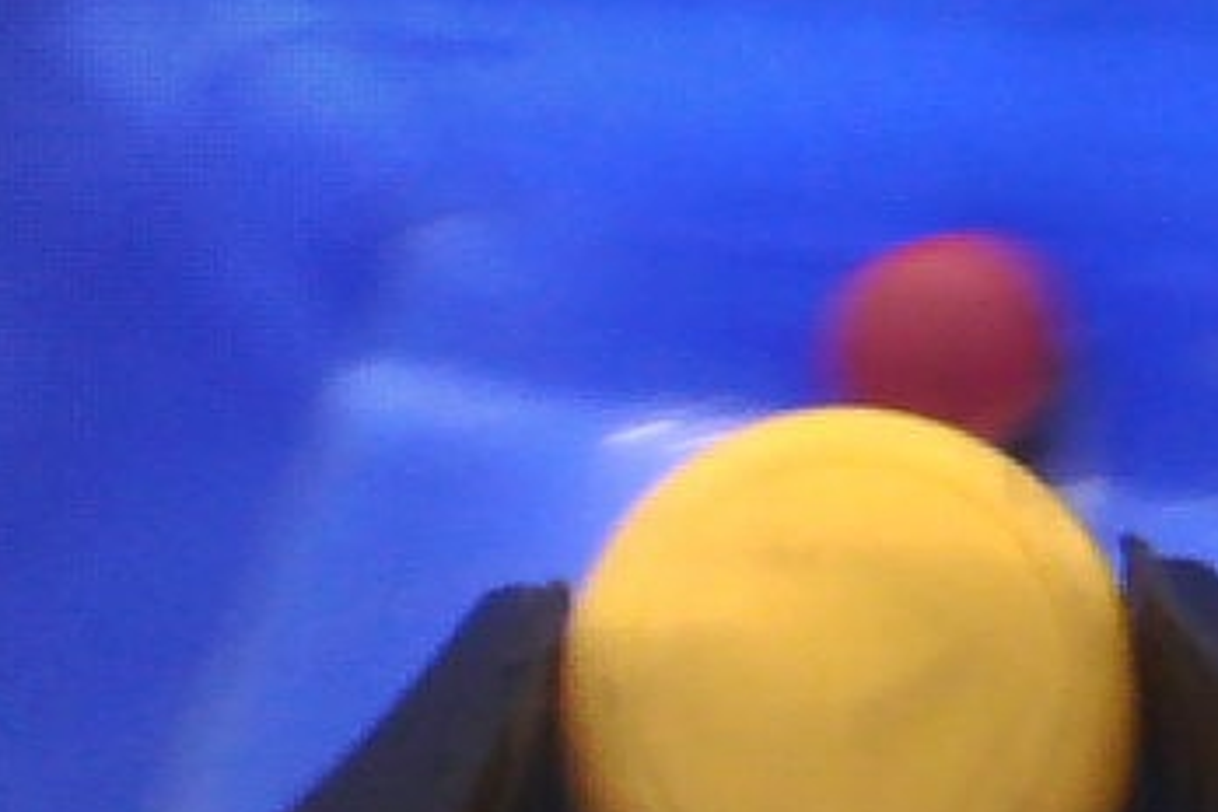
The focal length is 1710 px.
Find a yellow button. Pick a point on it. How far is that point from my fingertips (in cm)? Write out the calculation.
Where the fingertips would meet: at (850, 702), depth ≈ 11.7 cm
Yellow button: at (852, 691), depth ≈ 10.4 cm
Ahead = object depth - fingertip depth = 10.4 - 11.7 = -1.3 cm
Right of the fingertips ≈ 0.0 cm
Down from the fingertips ≈ -0.4 cm
Straight-line distance = √(ahead² + right² + down²) = √((-1.3)² + 0.0² + (-0.4)²) = 1.4 cm
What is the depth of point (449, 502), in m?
0.36
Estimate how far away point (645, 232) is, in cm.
37.5
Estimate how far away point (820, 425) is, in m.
0.11
